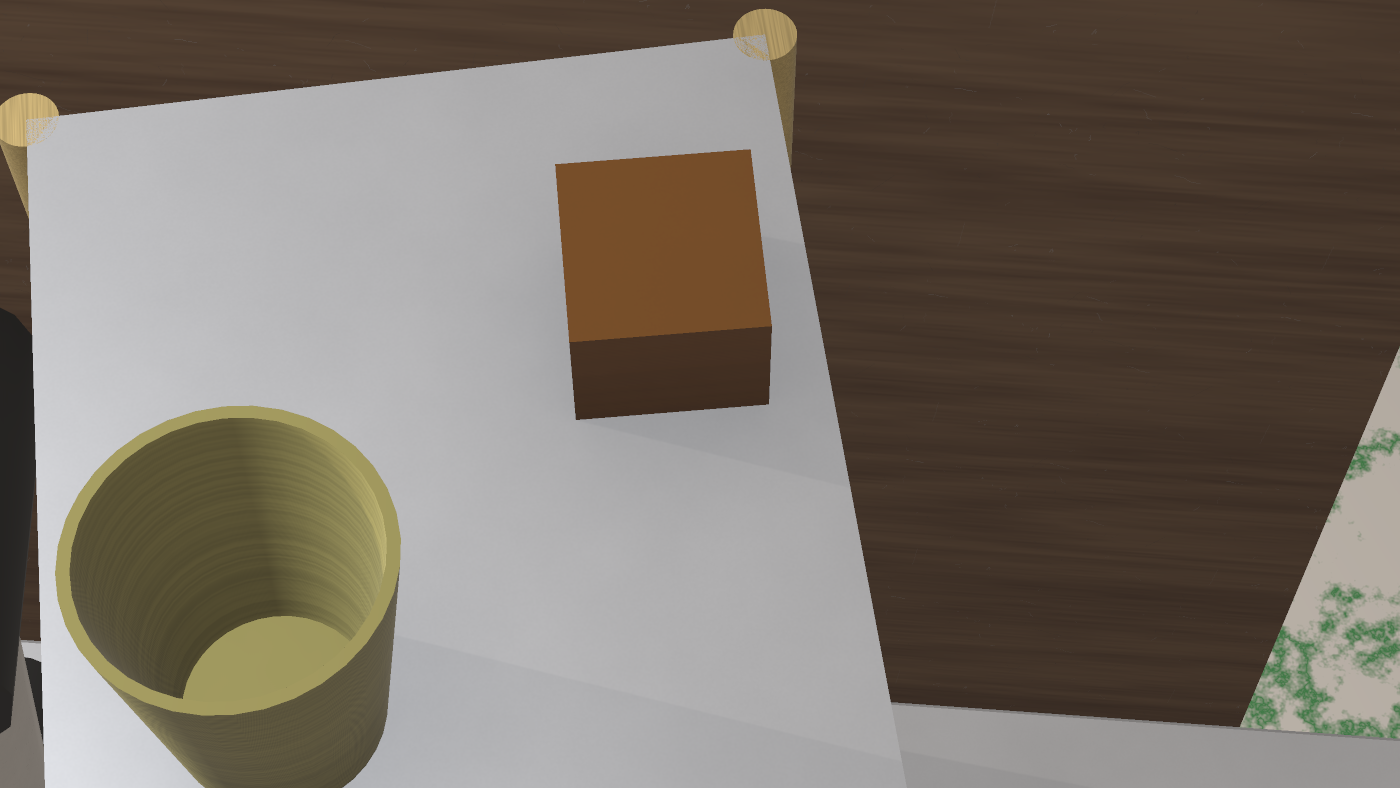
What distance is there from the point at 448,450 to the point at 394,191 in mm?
79

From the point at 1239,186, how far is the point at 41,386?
717mm

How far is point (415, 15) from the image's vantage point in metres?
1.225

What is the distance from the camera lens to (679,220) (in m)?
0.688

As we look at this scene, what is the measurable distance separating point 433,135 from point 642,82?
5.8 cm

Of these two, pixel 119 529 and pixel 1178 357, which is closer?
pixel 119 529

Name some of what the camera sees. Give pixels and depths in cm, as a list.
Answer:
- block (664, 284): 67.9 cm

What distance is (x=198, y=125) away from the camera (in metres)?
0.749

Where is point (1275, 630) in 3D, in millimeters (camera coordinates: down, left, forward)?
(142, -345, 1692)

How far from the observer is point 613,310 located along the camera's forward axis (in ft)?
2.216

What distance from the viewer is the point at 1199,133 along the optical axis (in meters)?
1.256

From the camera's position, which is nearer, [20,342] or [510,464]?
[510,464]

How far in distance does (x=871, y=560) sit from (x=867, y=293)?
0.975 ft

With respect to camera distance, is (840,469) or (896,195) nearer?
(840,469)

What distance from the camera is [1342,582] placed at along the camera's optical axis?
7.389 ft

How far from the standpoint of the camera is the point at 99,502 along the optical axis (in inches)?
23.82

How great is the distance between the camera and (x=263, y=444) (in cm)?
61.8

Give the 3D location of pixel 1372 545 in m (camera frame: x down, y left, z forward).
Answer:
(0.122, -0.540, 2.268)
